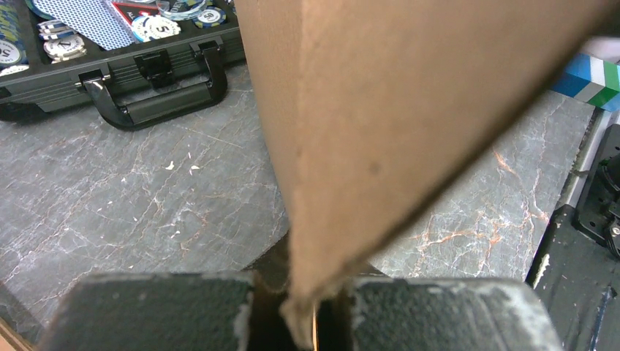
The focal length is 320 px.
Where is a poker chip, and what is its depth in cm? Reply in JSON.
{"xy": [212, 17], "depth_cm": 37.4}
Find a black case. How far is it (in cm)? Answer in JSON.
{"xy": [89, 80], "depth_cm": 31.5}
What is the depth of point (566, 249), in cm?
32.9
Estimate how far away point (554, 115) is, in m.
0.436
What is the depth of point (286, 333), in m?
0.053
